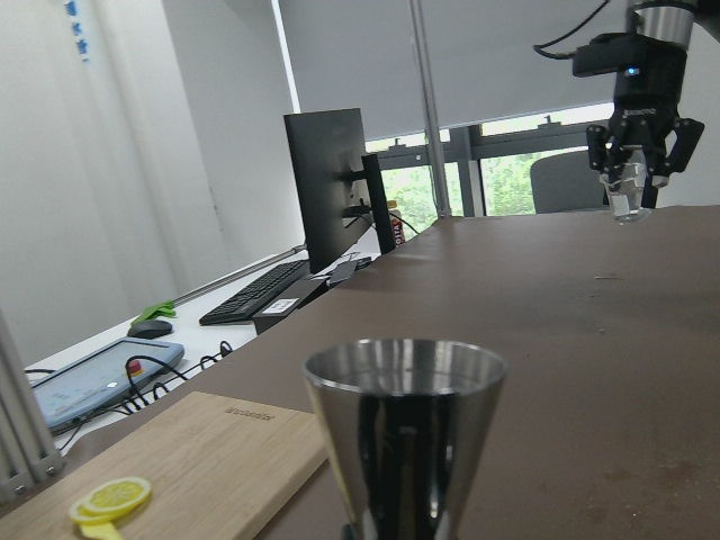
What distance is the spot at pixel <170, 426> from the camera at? 60.0 cm
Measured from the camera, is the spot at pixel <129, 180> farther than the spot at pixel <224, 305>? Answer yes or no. yes
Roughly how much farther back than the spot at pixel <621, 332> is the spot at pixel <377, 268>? 47.2 cm
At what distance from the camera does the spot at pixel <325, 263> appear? 109.8 cm
